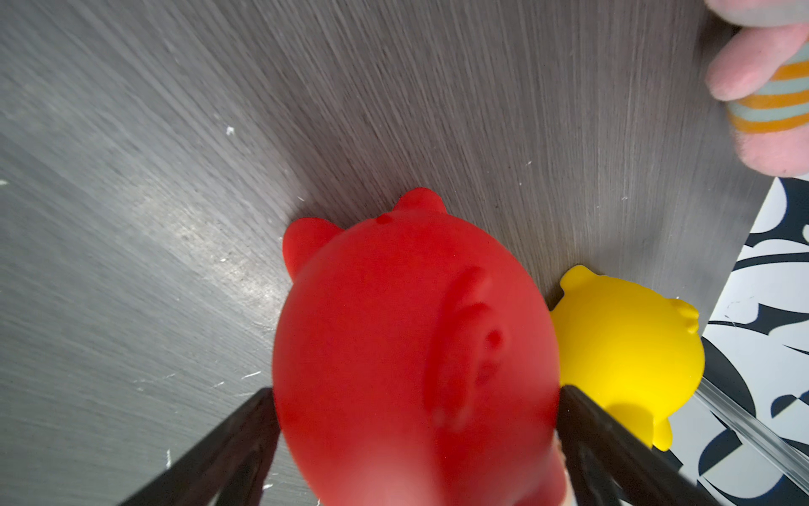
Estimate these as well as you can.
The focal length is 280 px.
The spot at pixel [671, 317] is 2.7 inches above the table.
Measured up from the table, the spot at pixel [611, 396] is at 3.1 inches.
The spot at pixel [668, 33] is 0.0 inches above the table.
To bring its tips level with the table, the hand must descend 3.3 inches.
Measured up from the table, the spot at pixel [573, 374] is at 2.2 inches.
